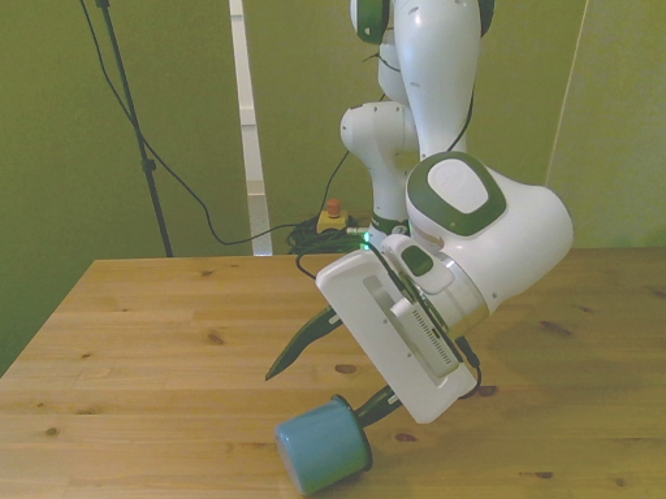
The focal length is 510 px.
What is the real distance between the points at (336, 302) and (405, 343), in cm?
8.4
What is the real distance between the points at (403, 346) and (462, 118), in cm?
32.9
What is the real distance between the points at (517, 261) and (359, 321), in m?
0.164
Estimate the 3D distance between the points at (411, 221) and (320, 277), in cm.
12.9
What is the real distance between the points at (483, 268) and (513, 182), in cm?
10.5
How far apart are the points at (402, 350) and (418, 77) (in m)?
0.347
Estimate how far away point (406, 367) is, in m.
0.529
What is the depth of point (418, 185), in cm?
53.4
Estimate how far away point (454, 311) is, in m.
0.499
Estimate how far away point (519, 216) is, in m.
0.507
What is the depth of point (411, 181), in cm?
54.3
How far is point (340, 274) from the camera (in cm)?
50.8
